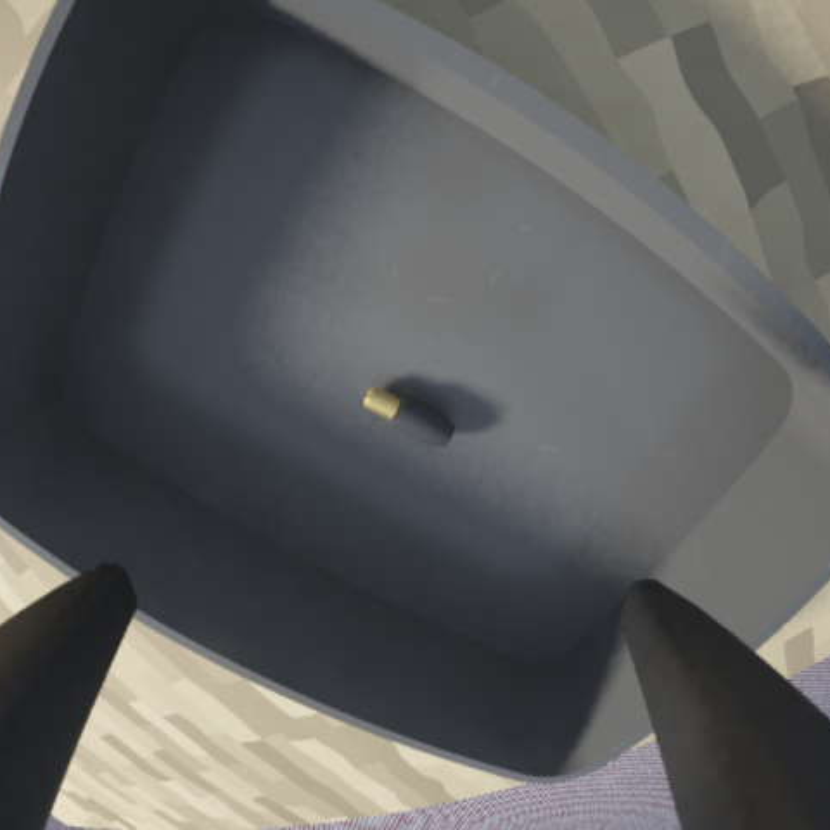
Query: Am I, at my fingertips, closer than 180 mm to the plug?
A) Yes
B) No
Result: A
Query: What's the offset between my fingertips and the bin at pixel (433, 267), per axis of my own frame?
A) right: 14 mm; up: 45 mm; forward: 127 mm
B) right: 14 mm; down: 45 mm; forward: 127 mm
Result: A
Query: Estimate how far from the lens point (230, 708) is.
A) 61 mm
B) 188 mm
C) 107 mm
D) 328 mm
Result: D
Query: Left of the end effector or right of it, where's point (251, 488)?
A) left
B) right
Result: A
Query: Give the along-axis distance from the fingertip plane to point (251, 488).
A) 202 mm
B) 316 mm
C) 494 mm
D) 129 mm
Result: D
